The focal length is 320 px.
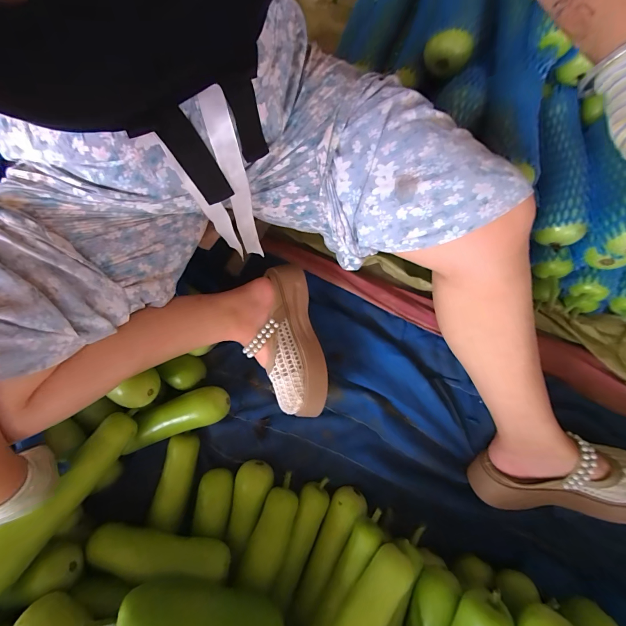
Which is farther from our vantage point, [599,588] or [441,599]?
[599,588]

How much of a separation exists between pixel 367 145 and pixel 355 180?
0.037 meters

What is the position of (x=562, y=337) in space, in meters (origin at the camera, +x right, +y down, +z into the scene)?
(0.461, 0.045, 0.586)

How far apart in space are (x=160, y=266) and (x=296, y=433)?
35.9 cm

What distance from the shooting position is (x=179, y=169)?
1.032 feet

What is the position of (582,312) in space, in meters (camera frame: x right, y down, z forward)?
(0.493, -0.001, 0.580)

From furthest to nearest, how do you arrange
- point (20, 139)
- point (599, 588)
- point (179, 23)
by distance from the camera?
point (599, 588), point (20, 139), point (179, 23)

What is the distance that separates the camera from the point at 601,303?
55.7cm

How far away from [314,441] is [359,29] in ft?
2.566

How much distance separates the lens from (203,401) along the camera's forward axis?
50.5 centimetres

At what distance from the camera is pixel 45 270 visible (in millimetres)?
318

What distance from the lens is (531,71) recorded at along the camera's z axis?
0.474m

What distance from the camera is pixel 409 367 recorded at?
567 mm

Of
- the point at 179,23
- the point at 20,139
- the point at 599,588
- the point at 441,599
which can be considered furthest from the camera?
the point at 599,588

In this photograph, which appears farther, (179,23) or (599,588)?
(599,588)

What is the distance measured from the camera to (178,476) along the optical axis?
1.704 feet

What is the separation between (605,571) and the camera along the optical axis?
0.492 metres

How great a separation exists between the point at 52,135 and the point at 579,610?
2.692ft

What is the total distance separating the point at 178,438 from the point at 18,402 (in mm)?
268

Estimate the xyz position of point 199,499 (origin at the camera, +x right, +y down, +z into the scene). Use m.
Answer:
(-0.184, 0.302, 0.514)

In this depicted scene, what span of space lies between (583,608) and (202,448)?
585 millimetres

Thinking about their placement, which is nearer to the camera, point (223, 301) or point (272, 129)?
point (272, 129)

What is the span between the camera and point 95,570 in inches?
17.35
